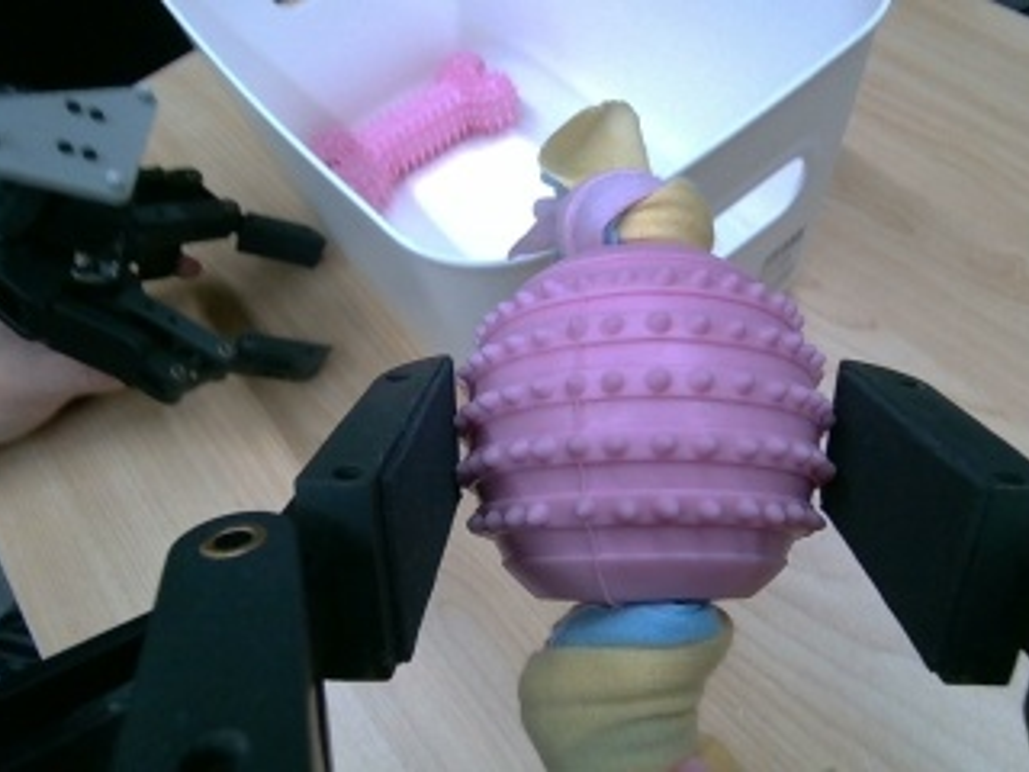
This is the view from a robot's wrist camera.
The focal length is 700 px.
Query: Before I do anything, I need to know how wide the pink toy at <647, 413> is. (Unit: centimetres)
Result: approx. 5.0 centimetres
